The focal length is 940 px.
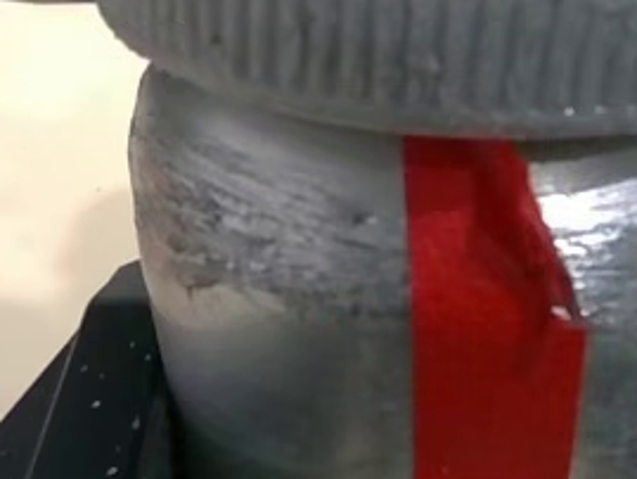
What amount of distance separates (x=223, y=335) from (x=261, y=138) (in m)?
0.013

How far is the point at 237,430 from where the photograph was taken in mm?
63

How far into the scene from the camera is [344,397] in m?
0.058

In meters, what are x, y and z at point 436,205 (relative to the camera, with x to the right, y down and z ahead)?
(0.007, -0.002, 0.054)

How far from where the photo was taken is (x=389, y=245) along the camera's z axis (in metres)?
0.054

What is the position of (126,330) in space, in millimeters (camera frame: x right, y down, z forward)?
(-15, 7, 73)

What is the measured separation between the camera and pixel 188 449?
7.0 cm

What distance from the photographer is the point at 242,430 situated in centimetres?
6.3

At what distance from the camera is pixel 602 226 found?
55 mm

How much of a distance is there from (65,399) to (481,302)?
0.032 metres

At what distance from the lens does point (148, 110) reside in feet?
0.204

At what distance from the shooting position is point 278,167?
0.056m

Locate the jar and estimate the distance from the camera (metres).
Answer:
(455,449), 0.058 metres
